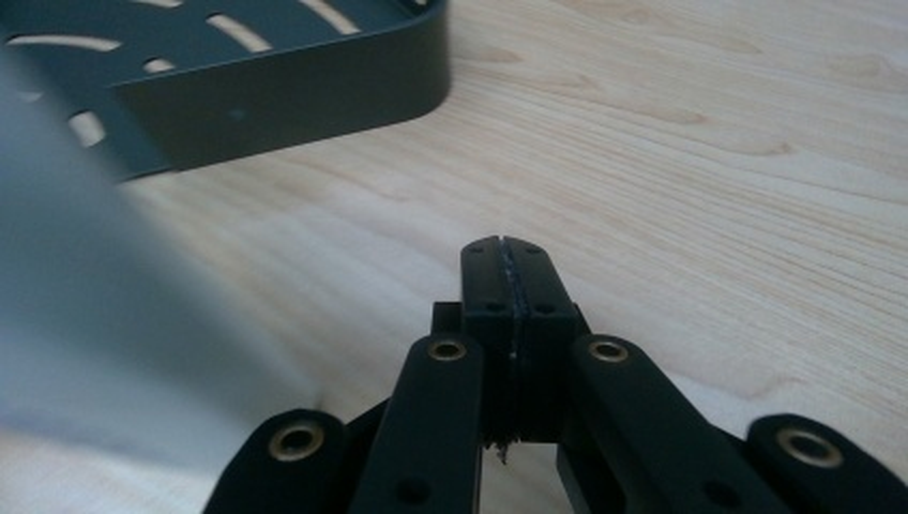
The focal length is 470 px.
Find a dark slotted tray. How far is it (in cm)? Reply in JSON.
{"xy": [298, 71], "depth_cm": 16.3}
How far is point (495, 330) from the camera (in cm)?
7.9
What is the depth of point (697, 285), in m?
0.153
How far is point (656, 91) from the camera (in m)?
0.202
